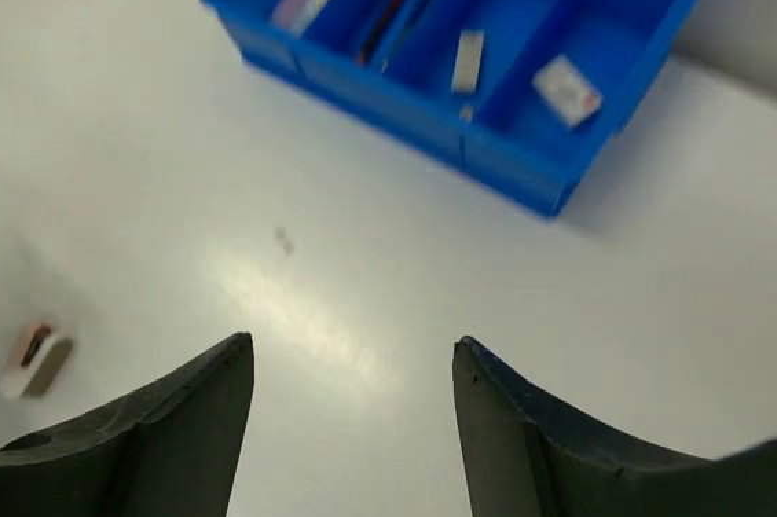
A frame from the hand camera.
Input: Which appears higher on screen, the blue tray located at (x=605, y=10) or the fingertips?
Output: the blue tray located at (x=605, y=10)
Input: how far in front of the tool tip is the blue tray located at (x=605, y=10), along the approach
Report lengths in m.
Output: ~0.385 m
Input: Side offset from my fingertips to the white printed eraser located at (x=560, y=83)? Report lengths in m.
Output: right by 0.158 m
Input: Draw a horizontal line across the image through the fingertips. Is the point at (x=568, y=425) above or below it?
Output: below
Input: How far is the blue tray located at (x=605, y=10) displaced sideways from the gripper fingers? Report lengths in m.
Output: right by 0.201 m
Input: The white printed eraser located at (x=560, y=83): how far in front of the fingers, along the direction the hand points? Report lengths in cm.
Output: ~32.6 cm
